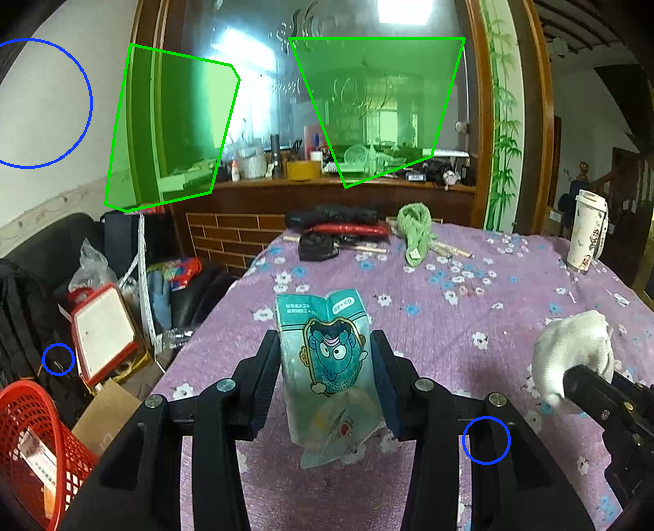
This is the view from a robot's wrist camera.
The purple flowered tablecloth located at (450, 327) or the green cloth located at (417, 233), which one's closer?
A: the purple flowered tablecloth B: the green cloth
A: the purple flowered tablecloth
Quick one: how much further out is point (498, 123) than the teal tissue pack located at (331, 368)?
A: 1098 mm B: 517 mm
B: 517 mm
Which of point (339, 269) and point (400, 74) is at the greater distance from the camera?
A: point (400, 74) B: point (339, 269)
A: point (400, 74)
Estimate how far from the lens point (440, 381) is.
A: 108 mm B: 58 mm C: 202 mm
C: 202 mm
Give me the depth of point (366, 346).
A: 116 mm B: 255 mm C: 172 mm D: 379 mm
A: 116 mm
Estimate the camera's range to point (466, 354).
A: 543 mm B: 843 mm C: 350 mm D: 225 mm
D: 225 mm
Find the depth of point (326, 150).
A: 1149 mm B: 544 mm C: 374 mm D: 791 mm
D: 791 mm
